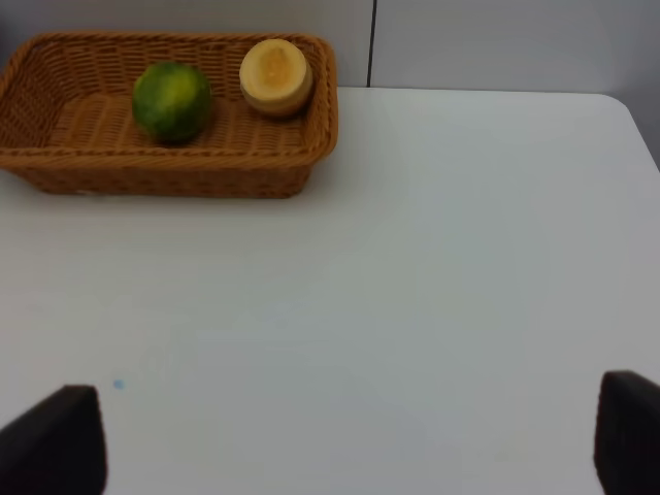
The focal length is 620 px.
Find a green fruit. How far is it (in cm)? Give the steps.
Pixel: (172, 102)
Edges: (172, 62), (172, 141)
Size in the image = 141 - 62 = 79 px
Physical size ≈ 7.0 cm
Distance from the camera = focal length × physical size / size in the image = 620 × 7.0 / 79 = 54.9 cm
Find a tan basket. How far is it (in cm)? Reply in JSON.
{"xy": [72, 139], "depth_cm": 57.9}
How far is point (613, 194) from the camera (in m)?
0.544
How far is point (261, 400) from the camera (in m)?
0.406
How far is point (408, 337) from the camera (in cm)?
44.0
